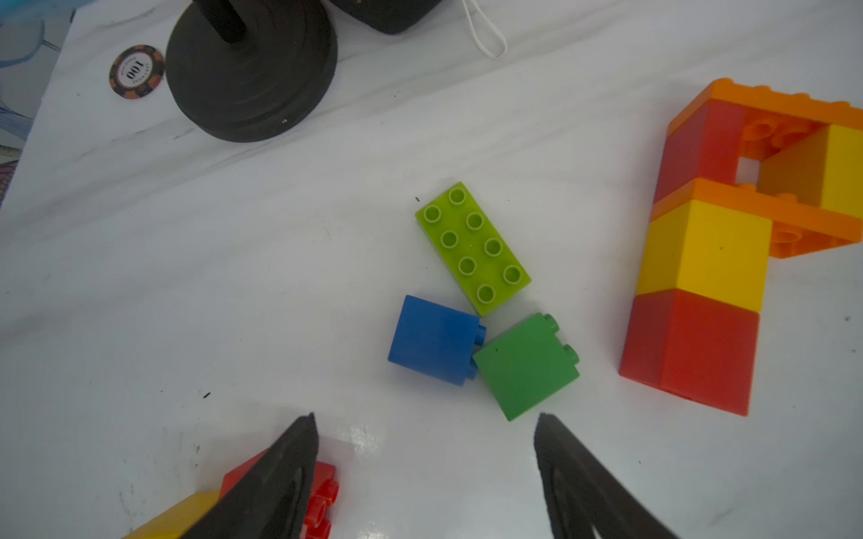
[request] To centre the orange lego brick at (759, 98) in the shot, which way should the camera pan, left or right?
[reply] Right
[request] Where would you grab the orange lego brick at (759, 98), its left or right side, to pull it in toward the middle of the image?
[reply] Left
